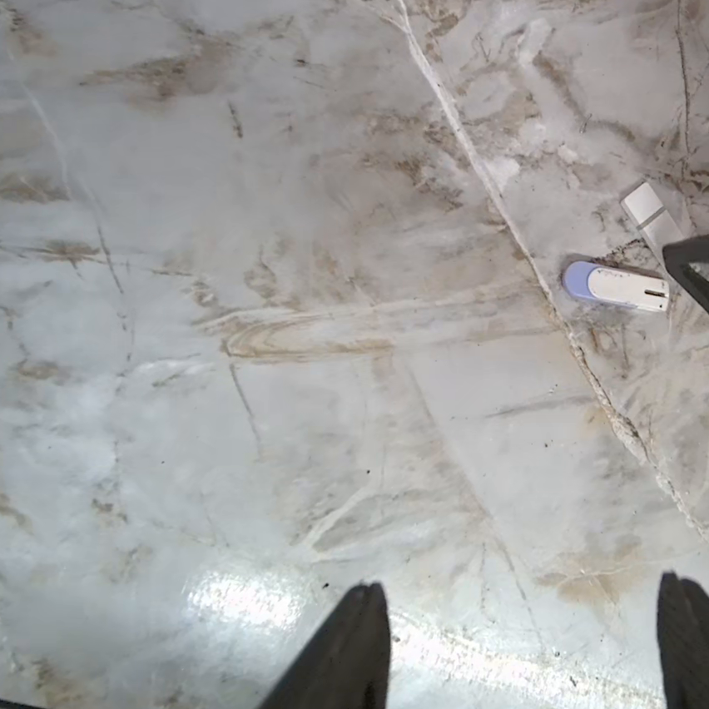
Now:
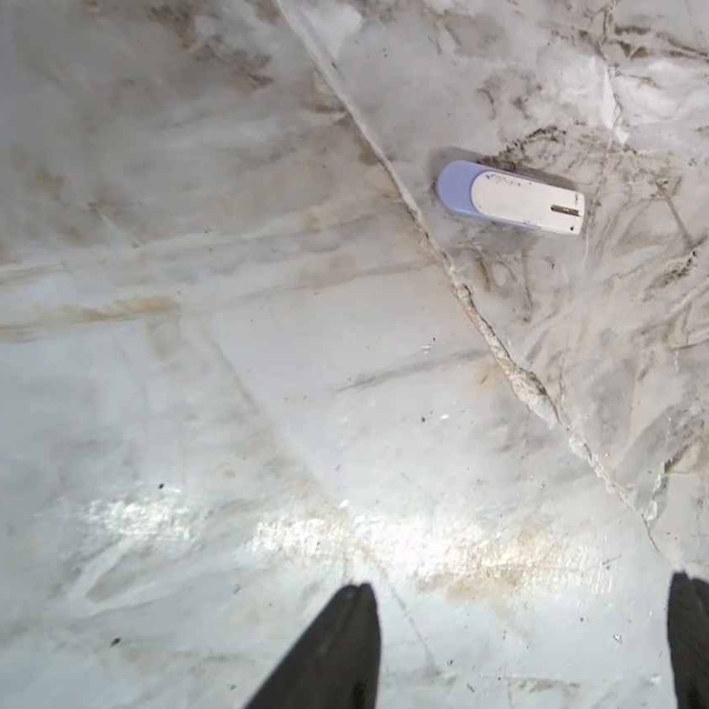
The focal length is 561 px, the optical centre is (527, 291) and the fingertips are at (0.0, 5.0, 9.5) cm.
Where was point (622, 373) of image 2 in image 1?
[699, 426]
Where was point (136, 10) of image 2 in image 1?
[389, 163]
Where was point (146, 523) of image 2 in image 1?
[355, 498]
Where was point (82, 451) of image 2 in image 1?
[324, 440]
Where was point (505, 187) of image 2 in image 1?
[611, 278]
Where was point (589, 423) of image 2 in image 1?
[672, 465]
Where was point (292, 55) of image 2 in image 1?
[475, 189]
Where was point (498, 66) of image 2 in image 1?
[607, 196]
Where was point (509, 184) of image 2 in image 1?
[614, 275]
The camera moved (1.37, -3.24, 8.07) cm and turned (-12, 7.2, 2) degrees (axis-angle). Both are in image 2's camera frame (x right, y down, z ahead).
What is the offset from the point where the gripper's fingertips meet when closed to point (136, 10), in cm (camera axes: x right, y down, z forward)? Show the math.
Same point in image 1: (389, 163)
Lens distortion: small
Corrected for the turn = (389, 163) rotated by (12, -7.2, -2) degrees = (290, 29)
Parallax in x = 290 - 136 = 154 px
Pixels from centre = 290 - 527 = -237 px
Depth = (focal length × move right - pixels from centre × move ahead) / parallax = (561 × 1.37 - (-237) × 8.07) / 154 = (768.57 - (-1912.59)) / 154 = 2681.16 / 154 = 17.4 cm
Right of the camera ≈ -12.1 cm
Down from the camera ≈ -8.2 cm
Offset = (right, down, depth) - fingertips = (-12.1, -8.2, 17.4) - (0.0, 5.0, 9.5) = (-12.1, -13.2, 7.9) cm
If I closed now, would that point be between the fingertips? no
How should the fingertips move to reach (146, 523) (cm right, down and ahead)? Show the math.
Same point in image 1: (355, 498)
Lens distortion: small
Corrected for the turn = (355, 498) rotated by (12, -7.2, -2) degrees = (292, 385)
Parallax in x = 292 - 146 = 146 px
Pixels from centre = 292 - 527 = -235 px
Depth = (focal length × move right - pixels from centre × move ahead) / parallax = (561 × 1.37 - (-235) × 8.07) / 146 = (768.57 - (-1896.45)) / 146 = 2665.02 / 146 = 18.3 cm
Right of the camera ≈ -12.4 cm
Down from the camera ≈ 7.1 cm
Offset = (right, down, depth) - fingertips = (-12.4, 7.1, 18.3) - (0.0, 5.0, 9.5) = (-12.4, 2.1, 8.8) cm
If I closed now, would that point be between the fingertips? no
